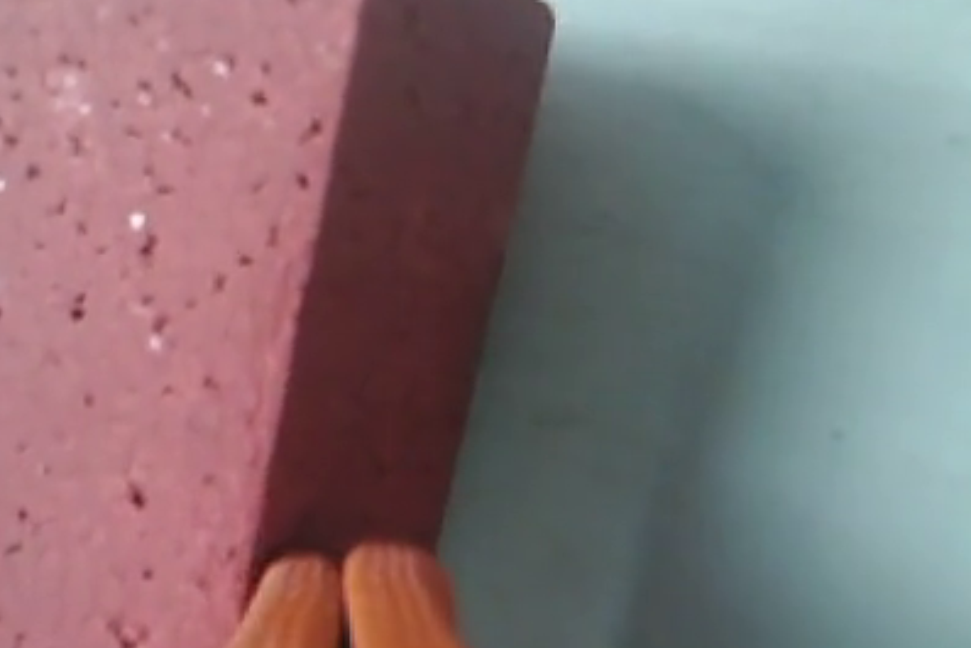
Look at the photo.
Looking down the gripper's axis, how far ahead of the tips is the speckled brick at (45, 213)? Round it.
approximately 0.02 metres
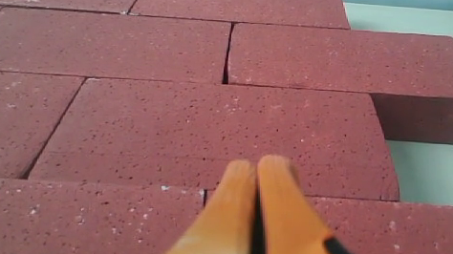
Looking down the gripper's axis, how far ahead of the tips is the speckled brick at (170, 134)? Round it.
approximately 0.20 metres
